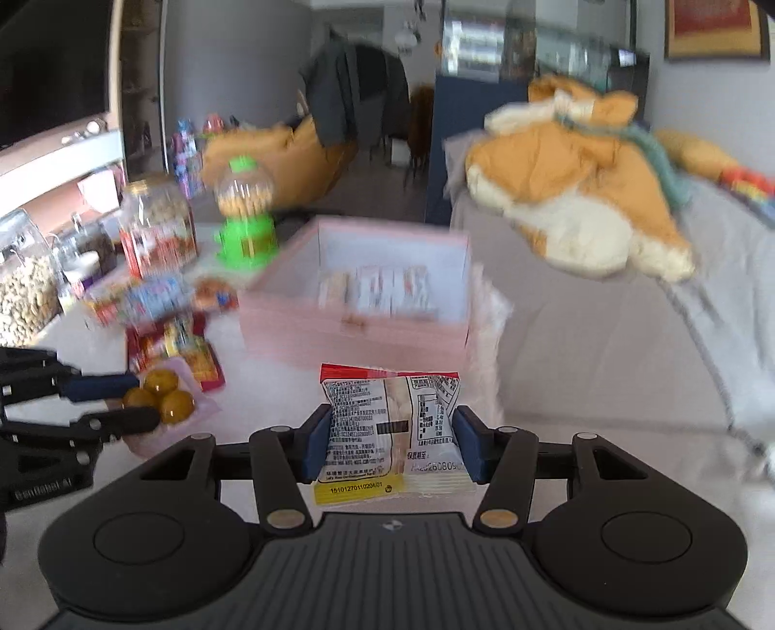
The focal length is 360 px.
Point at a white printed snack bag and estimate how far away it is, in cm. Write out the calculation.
Location: (393, 427)
Endpoints: (392, 495), (399, 372)
Span in the image = √((399 - 392)² + (495 - 372)²) = 123 px
Actual span ≈ 4.6 cm
Depth = focal length × actual span / span in the image = 360 × 4.6 / 123 = 13.5 cm
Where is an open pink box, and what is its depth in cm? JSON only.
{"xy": [359, 325], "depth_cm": 27.8}
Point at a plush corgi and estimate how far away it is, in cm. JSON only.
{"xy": [581, 204], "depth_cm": 68.7}
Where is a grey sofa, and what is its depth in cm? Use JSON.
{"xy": [606, 349], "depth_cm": 48.4}
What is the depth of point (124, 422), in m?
0.140
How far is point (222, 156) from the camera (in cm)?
140.0
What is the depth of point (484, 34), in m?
1.140
